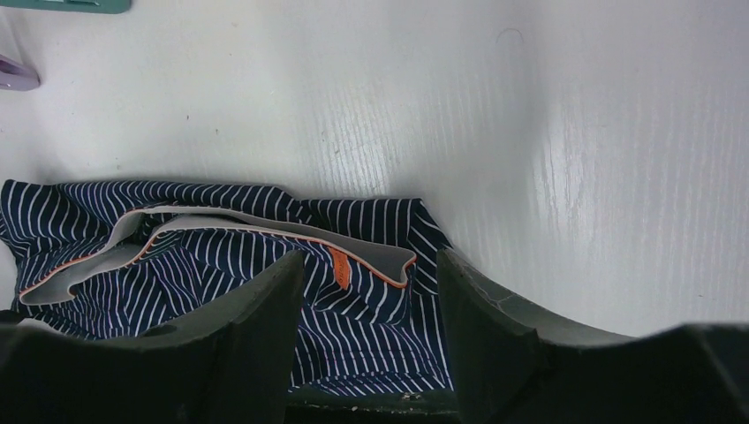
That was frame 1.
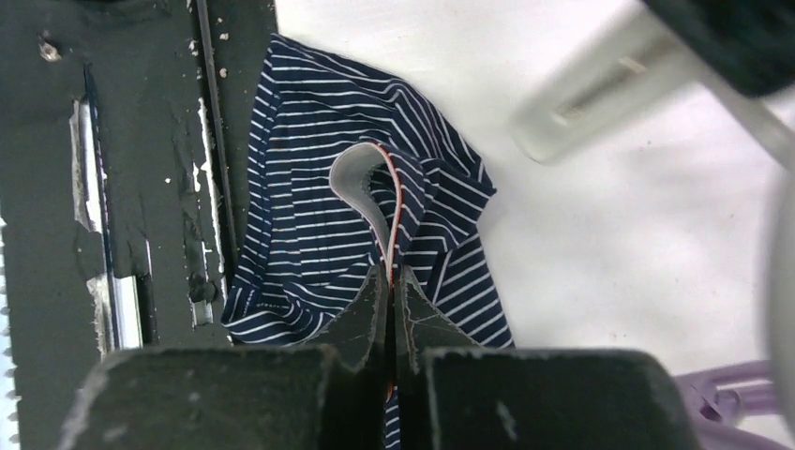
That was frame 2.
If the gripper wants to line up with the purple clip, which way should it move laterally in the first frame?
Left.
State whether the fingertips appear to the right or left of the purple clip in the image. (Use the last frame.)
Left.
